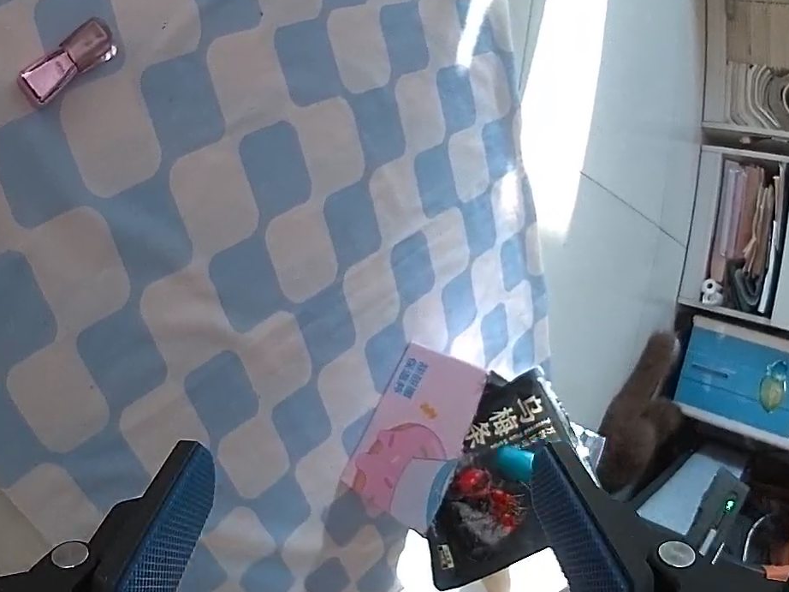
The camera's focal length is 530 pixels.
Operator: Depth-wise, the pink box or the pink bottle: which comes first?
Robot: the pink bottle
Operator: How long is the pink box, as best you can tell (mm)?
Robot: 146 mm
